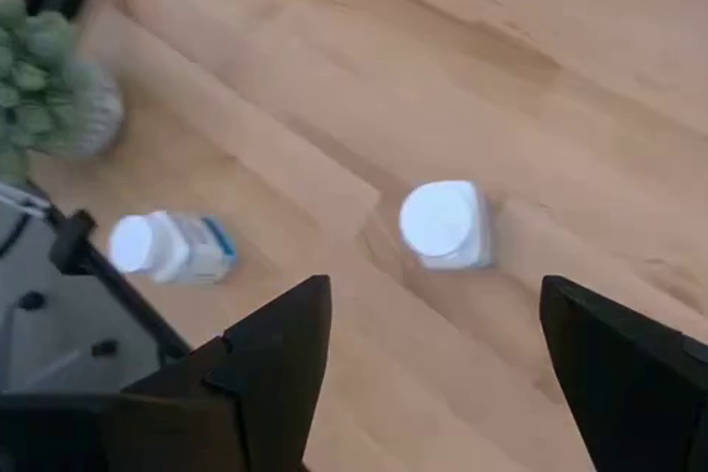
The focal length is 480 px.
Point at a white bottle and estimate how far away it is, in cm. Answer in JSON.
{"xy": [171, 246], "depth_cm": 32.8}
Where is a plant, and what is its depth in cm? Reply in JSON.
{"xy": [12, 84], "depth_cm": 35.5}
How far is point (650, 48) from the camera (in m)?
0.300
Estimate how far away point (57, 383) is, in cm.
154.5
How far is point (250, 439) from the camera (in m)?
0.062
